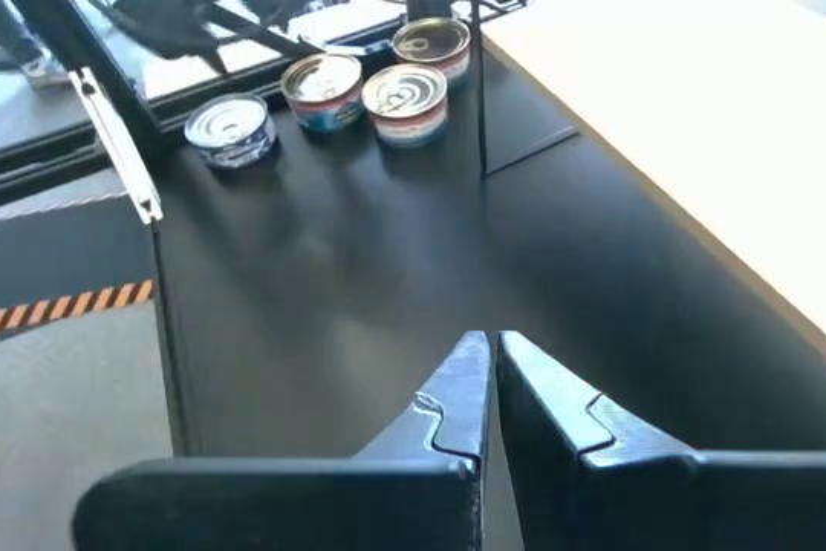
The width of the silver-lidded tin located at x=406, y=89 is 84 millimeters.
